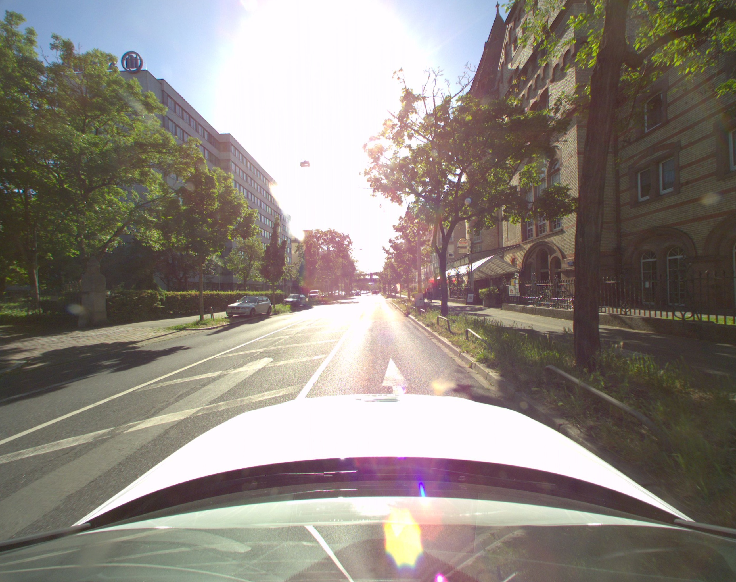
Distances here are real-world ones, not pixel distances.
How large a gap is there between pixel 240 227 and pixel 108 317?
7609 millimetres

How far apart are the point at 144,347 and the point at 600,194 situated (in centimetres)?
1213

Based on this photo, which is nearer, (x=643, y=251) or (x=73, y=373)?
(x=73, y=373)

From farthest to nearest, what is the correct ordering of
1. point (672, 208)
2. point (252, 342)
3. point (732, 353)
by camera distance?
1. point (672, 208)
2. point (252, 342)
3. point (732, 353)

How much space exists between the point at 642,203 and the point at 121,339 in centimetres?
2299

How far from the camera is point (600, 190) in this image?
152 inches

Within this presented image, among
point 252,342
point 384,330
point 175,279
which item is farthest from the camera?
point 175,279

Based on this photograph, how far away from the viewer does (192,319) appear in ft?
54.6

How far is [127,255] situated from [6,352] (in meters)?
37.8

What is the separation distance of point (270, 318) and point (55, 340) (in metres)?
9.29

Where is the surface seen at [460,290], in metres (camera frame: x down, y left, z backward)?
(0.11, -7.29, -23.09)

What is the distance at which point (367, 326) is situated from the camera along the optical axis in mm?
12063

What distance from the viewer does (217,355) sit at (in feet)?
22.7

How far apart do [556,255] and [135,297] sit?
79.4ft

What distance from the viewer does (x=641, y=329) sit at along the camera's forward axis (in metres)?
7.16

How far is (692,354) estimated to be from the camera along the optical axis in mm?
4810

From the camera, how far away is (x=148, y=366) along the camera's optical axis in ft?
20.2

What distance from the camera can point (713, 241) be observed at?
34.6ft

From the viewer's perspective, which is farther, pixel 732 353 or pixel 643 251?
pixel 643 251

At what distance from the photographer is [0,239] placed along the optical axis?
12.7 m

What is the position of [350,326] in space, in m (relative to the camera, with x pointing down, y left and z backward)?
(1.61, 0.98, -12.09)

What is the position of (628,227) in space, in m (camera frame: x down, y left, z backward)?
(-3.09, -12.98, -14.00)
